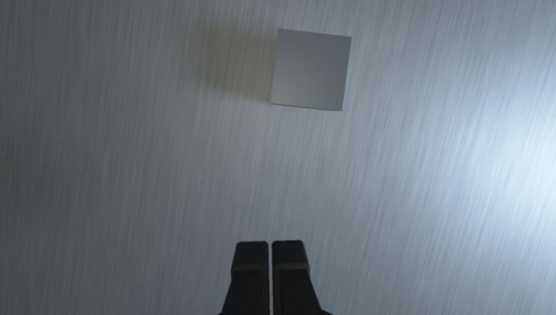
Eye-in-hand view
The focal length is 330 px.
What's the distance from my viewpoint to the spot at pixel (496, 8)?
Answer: The distance between the lens and the spot at pixel (496, 8) is 6.9 inches.
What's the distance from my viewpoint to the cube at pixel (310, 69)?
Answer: The distance between the lens and the cube at pixel (310, 69) is 5.8 inches.
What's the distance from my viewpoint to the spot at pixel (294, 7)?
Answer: The distance between the lens and the spot at pixel (294, 7) is 6.8 inches.
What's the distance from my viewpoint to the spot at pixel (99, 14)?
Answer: The distance between the lens and the spot at pixel (99, 14) is 6.7 inches.
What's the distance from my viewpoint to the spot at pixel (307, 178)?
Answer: The distance between the lens and the spot at pixel (307, 178) is 7.4 inches.
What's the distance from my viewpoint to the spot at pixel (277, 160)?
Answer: The distance between the lens and the spot at pixel (277, 160) is 7.3 inches.
